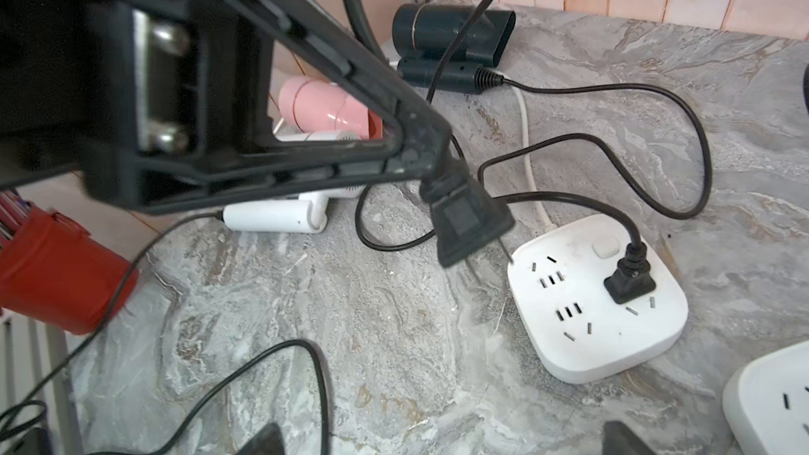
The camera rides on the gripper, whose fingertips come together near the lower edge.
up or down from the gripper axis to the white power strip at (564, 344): Down.
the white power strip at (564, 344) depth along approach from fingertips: 12 cm.
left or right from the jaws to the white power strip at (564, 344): Right.
